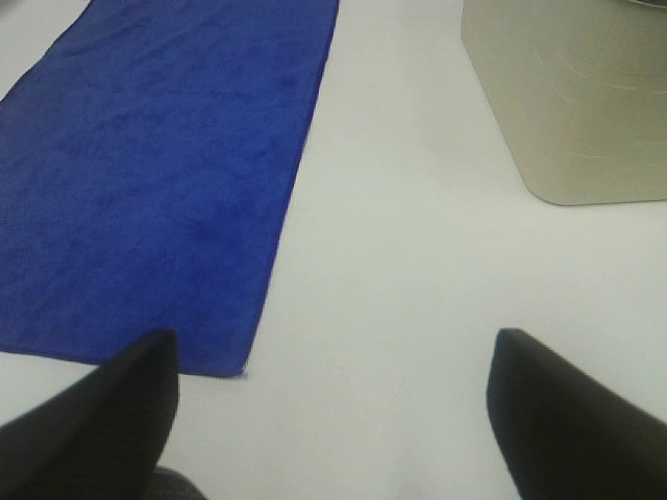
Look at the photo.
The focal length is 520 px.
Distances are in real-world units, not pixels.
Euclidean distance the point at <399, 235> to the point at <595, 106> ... 17 centimetres.
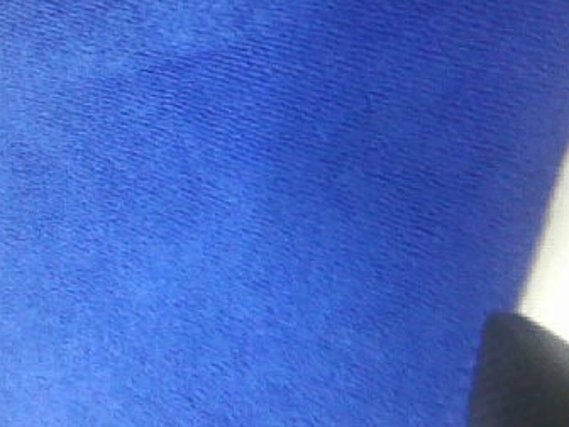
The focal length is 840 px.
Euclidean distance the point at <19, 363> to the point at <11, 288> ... 2 centimetres.
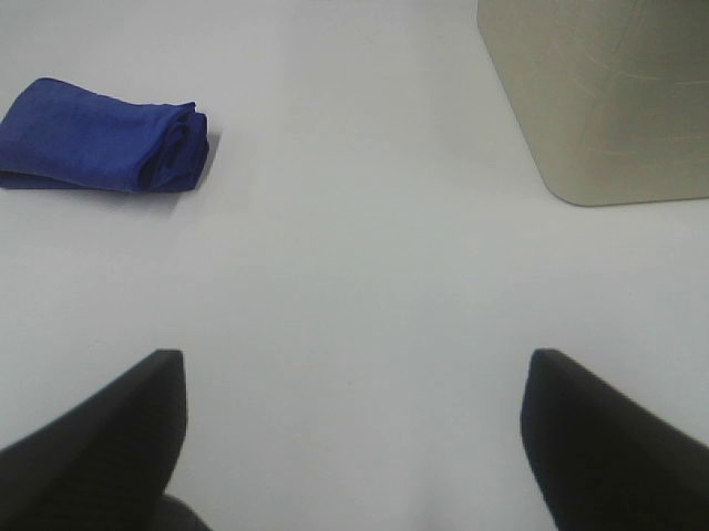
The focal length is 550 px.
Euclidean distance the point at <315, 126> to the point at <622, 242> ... 28 centimetres.
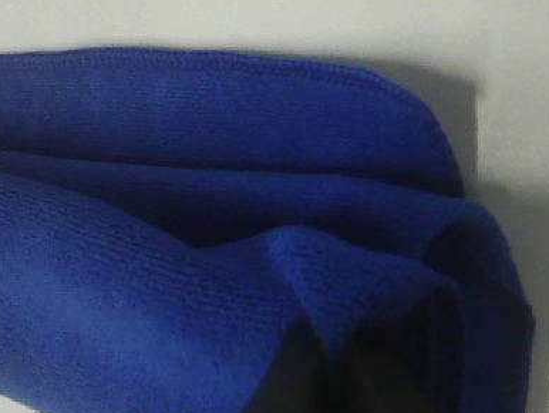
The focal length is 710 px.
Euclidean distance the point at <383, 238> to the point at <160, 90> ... 8 centimetres.
